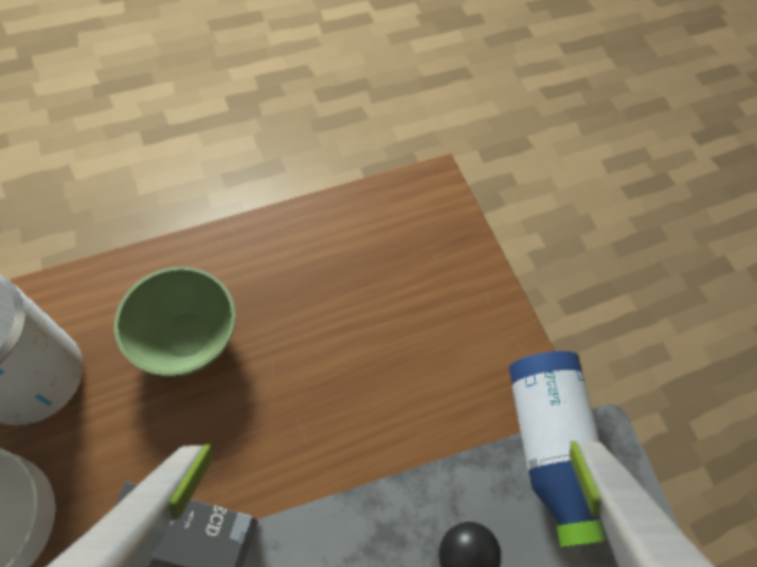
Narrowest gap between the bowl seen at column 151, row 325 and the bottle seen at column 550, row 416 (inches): 8.2 inches
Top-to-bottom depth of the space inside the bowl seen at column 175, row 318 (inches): 1.4 inches
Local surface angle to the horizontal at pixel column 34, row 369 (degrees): 90°
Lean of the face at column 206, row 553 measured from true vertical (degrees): 90°
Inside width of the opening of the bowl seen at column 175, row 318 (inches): 3.1 inches
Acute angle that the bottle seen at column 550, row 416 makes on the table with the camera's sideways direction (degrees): 84°
